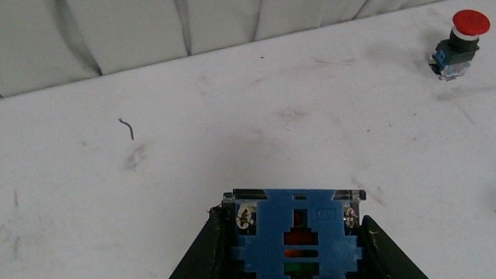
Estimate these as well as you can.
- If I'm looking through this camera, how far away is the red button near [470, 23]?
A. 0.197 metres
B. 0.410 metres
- B
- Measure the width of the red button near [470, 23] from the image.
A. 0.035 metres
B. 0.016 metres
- A
